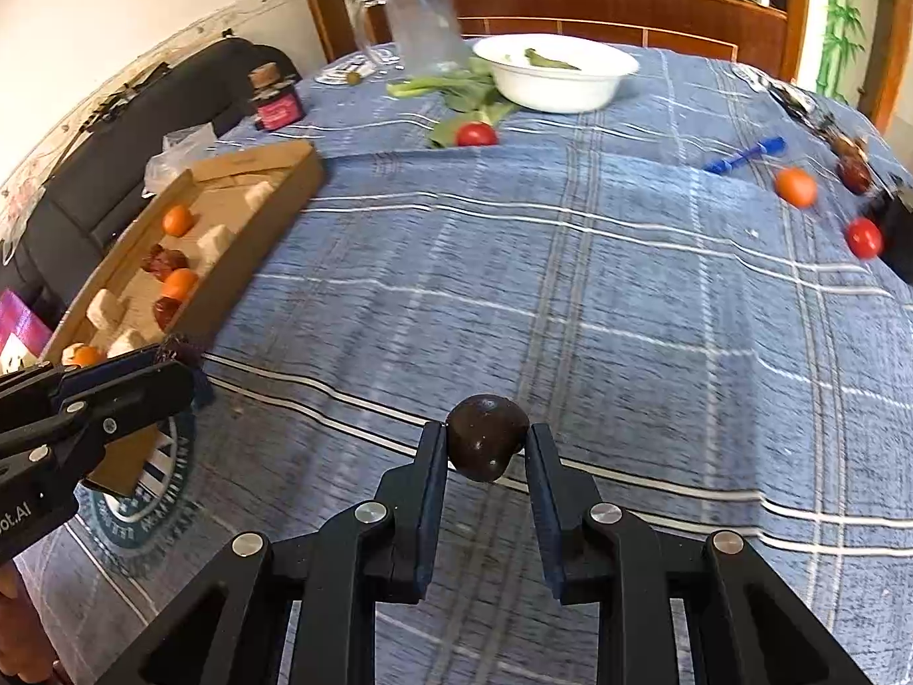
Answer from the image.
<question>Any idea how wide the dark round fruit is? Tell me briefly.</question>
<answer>2.3 cm wide.</answer>
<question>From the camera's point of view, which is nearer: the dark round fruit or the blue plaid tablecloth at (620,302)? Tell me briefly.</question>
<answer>The dark round fruit.</answer>
